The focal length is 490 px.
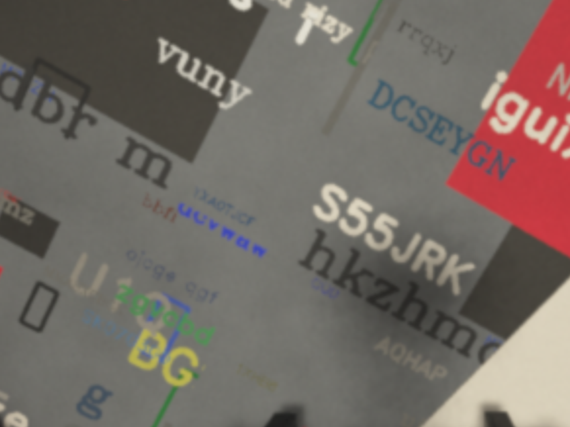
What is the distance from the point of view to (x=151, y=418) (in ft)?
0.606

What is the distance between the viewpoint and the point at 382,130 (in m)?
0.156

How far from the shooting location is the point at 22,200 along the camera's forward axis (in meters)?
0.188

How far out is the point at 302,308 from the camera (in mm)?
167

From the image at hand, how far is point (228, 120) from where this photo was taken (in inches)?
6.63

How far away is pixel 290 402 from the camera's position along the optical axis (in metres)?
0.171

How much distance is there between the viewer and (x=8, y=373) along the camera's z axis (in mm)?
196

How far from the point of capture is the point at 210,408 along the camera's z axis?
179 millimetres

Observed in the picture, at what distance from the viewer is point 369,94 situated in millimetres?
156
